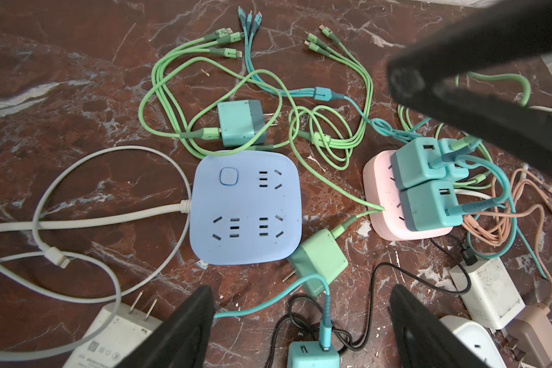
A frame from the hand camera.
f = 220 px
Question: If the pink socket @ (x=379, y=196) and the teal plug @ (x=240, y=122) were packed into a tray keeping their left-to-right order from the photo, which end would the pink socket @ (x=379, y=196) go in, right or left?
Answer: right

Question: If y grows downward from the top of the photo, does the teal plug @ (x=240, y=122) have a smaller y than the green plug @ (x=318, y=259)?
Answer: yes

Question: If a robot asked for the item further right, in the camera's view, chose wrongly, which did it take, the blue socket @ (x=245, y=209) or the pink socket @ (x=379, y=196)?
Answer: the blue socket

